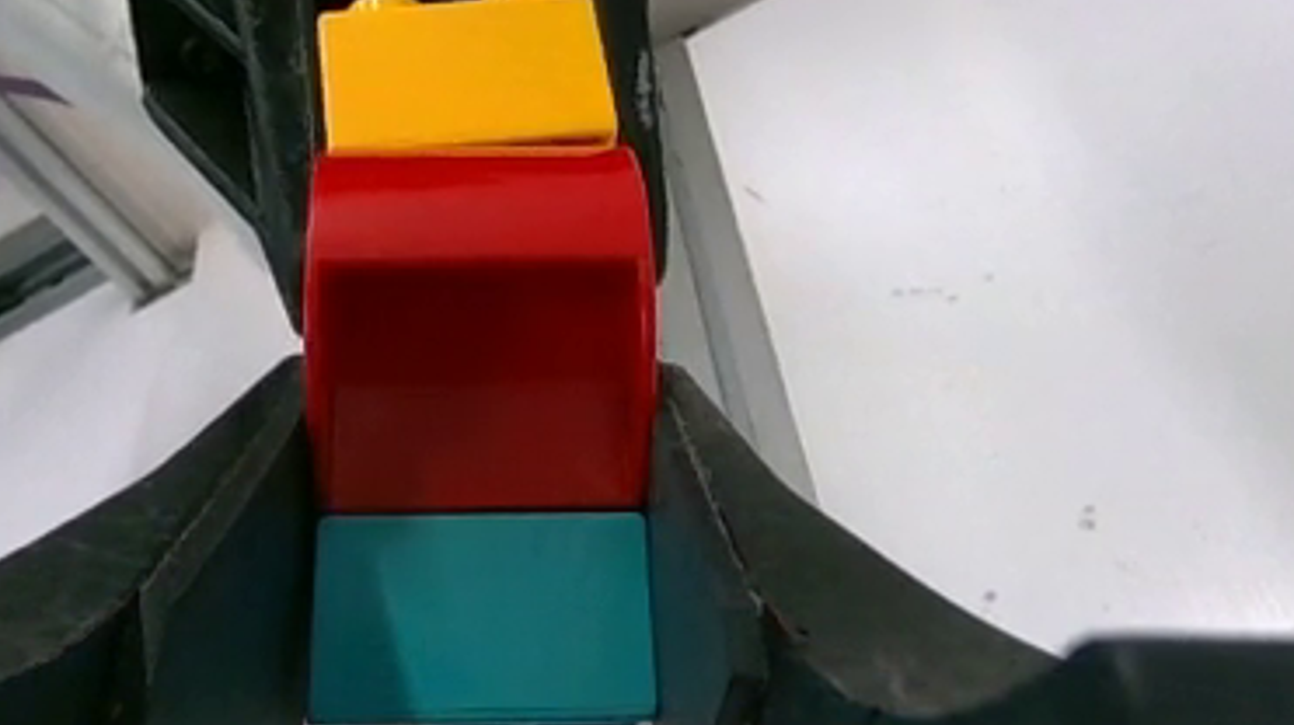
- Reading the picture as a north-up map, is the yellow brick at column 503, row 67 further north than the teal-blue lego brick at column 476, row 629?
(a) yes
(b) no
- a
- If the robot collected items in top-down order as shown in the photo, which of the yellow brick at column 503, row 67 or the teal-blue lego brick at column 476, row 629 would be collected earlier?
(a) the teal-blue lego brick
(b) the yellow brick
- b
